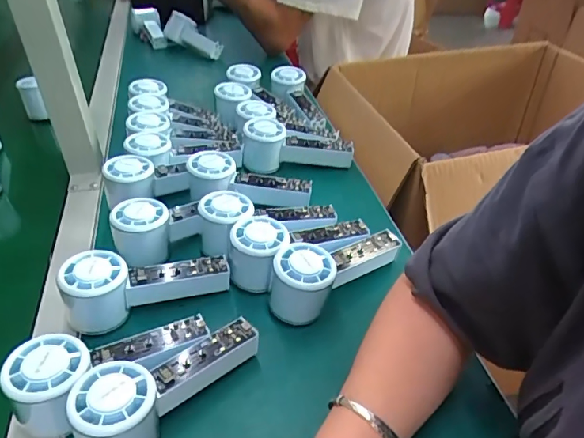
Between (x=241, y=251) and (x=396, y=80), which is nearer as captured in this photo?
(x=241, y=251)

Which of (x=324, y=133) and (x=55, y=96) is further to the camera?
(x=324, y=133)

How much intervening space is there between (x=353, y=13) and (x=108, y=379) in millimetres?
963

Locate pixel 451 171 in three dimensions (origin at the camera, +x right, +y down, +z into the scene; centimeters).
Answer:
(21.7, -6.5, 63.1)

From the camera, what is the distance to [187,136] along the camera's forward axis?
0.66 metres

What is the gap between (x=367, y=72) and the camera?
883 millimetres

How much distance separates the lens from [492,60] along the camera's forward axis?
3.183ft

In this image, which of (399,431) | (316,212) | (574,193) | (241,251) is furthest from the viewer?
(316,212)

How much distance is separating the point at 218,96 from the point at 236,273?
342 mm

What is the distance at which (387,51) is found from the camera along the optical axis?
113.3 centimetres

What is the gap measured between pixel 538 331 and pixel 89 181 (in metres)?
0.55

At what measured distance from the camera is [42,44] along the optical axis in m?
0.50

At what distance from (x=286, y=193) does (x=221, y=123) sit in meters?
0.20

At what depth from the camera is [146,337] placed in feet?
1.27

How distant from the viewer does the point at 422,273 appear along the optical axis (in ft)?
1.24

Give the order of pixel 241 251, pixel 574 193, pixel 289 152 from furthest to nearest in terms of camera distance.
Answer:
pixel 289 152
pixel 241 251
pixel 574 193

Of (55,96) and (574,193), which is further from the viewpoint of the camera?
(55,96)

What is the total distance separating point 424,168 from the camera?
2.034 feet

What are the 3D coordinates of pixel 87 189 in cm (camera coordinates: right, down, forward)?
(-26.7, -3.9, 60.7)

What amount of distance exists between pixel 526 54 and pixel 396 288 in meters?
0.82

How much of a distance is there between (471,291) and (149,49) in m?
0.95

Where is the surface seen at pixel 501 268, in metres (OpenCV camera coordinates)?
(0.131, 0.031, 0.291)

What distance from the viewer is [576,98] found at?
1.07 metres
